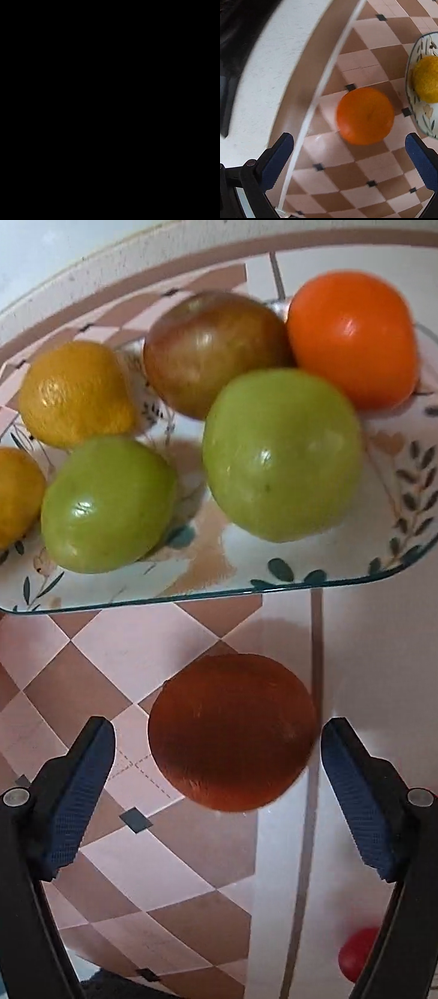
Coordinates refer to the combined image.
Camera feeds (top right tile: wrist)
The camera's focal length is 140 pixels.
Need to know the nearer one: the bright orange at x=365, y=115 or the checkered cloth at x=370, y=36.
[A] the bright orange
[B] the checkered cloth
A
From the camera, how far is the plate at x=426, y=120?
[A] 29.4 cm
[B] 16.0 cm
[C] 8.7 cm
B
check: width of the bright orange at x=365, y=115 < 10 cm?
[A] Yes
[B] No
A
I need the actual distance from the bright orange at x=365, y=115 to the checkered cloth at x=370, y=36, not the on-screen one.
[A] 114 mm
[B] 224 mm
A
